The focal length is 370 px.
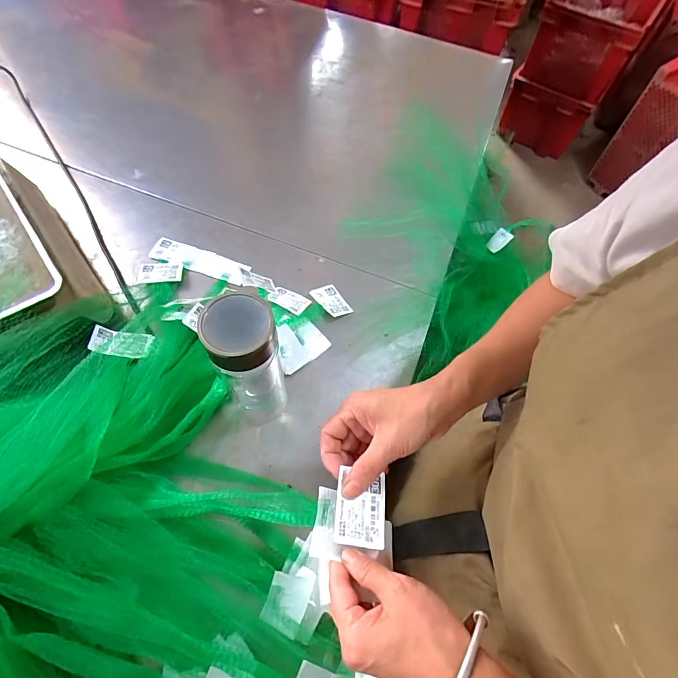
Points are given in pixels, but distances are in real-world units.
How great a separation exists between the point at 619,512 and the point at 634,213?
17.1 cm

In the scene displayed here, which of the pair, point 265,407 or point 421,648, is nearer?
point 421,648

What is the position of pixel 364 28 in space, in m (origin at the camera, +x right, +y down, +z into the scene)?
(0.062, -0.762, 0.921)

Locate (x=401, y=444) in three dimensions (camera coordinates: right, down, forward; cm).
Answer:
(5.0, 8.5, 30.0)

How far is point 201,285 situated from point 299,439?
283 millimetres

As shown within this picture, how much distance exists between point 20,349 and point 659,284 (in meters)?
0.516

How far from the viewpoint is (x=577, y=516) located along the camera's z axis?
8.13 inches

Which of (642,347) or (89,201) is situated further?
(89,201)

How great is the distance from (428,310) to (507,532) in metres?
0.358

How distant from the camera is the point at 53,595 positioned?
320mm

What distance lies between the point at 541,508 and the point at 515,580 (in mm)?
55

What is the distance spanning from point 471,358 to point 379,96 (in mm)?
754

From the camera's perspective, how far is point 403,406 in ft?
0.996

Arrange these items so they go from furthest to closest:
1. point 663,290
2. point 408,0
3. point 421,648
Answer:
point 408,0, point 421,648, point 663,290

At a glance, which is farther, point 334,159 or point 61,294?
point 334,159

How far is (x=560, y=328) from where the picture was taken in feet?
0.833

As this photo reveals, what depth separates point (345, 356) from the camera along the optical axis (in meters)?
0.531

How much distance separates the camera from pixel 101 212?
62.0 cm

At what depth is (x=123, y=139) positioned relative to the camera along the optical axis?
72.0 centimetres

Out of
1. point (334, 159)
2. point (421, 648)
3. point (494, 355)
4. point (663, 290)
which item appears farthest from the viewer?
point (334, 159)

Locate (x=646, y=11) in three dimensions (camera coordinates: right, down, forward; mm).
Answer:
(1363, -1454, 1663)

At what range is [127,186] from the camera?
653 mm

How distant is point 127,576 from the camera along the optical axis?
0.348 metres
